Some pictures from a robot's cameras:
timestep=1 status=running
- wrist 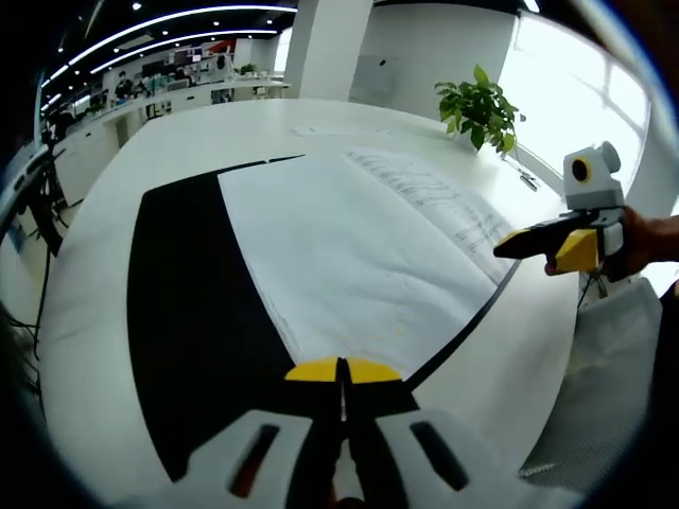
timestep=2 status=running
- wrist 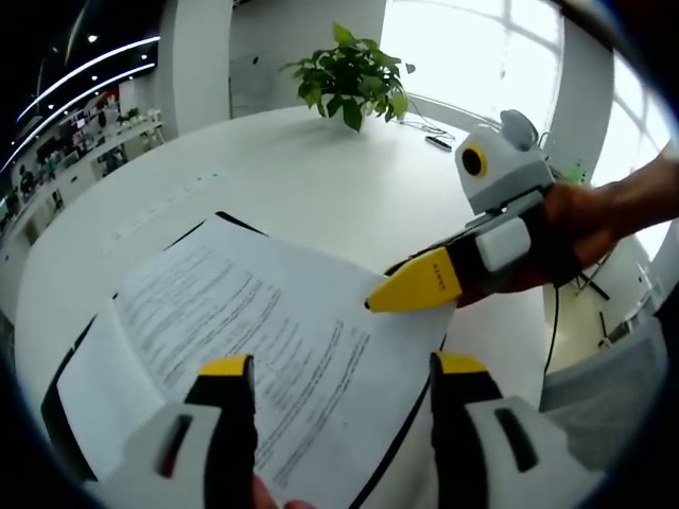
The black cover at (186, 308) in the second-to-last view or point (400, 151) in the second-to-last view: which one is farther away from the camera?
point (400, 151) in the second-to-last view
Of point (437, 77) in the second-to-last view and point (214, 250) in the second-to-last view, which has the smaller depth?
point (214, 250) in the second-to-last view
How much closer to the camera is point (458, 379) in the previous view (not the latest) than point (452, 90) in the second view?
1359 millimetres
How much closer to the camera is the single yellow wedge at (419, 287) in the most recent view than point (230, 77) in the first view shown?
1843 millimetres
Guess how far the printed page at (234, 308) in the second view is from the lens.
approximately 175 millimetres
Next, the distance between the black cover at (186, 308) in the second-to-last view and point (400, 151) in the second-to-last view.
approximately 464 millimetres
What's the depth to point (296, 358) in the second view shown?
approximately 150 millimetres
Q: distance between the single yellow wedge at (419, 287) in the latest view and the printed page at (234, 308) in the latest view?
approximately 151 millimetres
